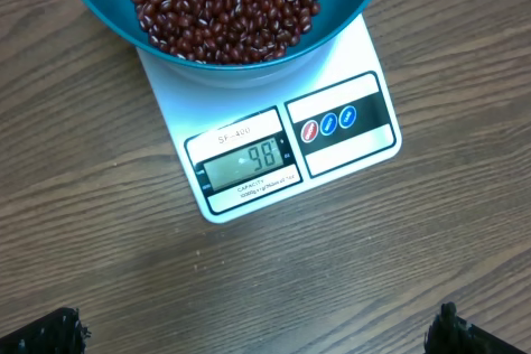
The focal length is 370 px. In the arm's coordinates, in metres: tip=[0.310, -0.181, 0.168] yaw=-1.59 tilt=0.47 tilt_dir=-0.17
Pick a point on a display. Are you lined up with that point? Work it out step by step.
Display: at (239, 166)
Where the gripper would land: (242, 250)
Offset right in the picture ≈ -0.003 m
Offset up in the picture ≈ 0.060 m
Picture right, in the arm's axes = (cos(yaw), sin(yaw)) = (cos(-1.59), sin(-1.59)) = (-0.019, -1.000)
Picture up, in the arm's axes = (-sin(yaw), cos(yaw)) = (1.000, -0.019)
Move = offset right * picture right + offset up * picture up = -0.003 * (-0.019, -1.000) + 0.060 * (1.000, -0.019) = (0.060, 0.002) m
New position = tip + move = (0.310, -0.181) + (0.060, 0.002) = (0.370, -0.179) m
Distance to move = sqrt(0.060^2 + 0.002^2) = 0.060 m
Lined up (within 0.02 m)? 0.060 >= 0.02, so no
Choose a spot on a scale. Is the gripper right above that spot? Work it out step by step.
Scale: at (273, 138)
Where the gripper would land: (242, 250)
Offset right in the picture ≈ 0.020 m
Offset up in the picture ≈ 0.079 m
Picture right, in the arm's axes = (cos(yaw), sin(yaw)) = (cos(-1.59), sin(-1.59)) = (-0.019, -1.000)
Picture up, in the arm's axes = (-sin(yaw), cos(yaw)) = (1.000, -0.019)
Move = offset right * picture right + offset up * picture up = 0.020 * (-0.019, -1.000) + 0.079 * (1.000, -0.019) = (0.079, -0.022) m
New position = tip + move = (0.310, -0.181) + (0.079, -0.022) = (0.389, -0.203) m
Distance to move = sqrt(0.079^2 + (-0.022)^2) = 0.082 m
Lined up (within 0.02 m)? 0.082 >= 0.02, so no
